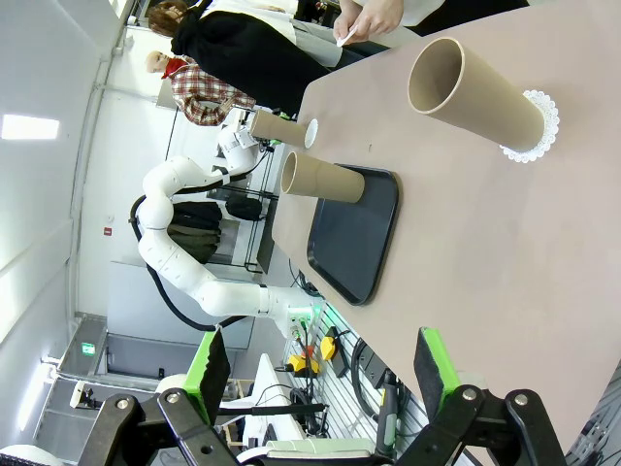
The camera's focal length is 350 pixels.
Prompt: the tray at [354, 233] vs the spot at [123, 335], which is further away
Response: The spot at [123, 335]

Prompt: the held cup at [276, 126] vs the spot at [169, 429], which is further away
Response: The held cup at [276, 126]

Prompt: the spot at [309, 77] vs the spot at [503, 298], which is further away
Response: The spot at [309, 77]

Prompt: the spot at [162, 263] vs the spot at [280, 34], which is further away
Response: The spot at [280, 34]

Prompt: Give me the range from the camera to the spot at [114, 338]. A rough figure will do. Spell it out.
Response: Four hundred fifty centimetres

